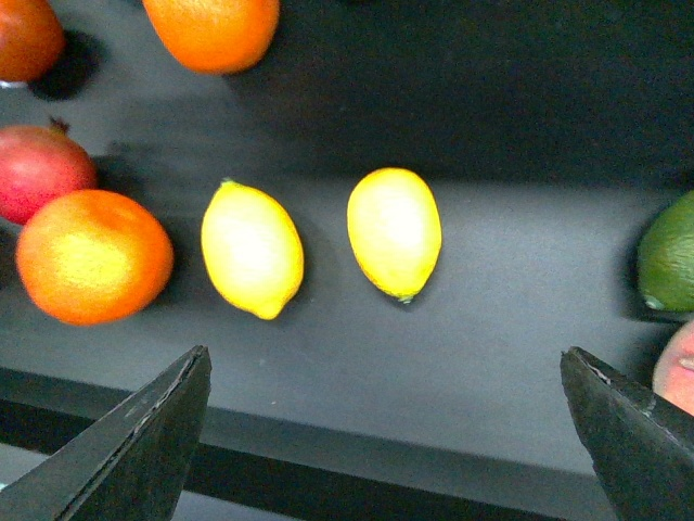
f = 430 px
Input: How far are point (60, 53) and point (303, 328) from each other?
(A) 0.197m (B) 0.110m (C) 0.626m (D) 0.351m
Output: D
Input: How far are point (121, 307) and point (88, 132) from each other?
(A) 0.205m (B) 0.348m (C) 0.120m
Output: A
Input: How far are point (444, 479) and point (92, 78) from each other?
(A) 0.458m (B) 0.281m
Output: A
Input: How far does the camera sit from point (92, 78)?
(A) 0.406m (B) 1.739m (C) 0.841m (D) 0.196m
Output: A
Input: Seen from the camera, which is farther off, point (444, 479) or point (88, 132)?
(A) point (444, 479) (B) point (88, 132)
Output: B
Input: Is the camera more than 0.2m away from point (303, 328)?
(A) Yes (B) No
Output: A
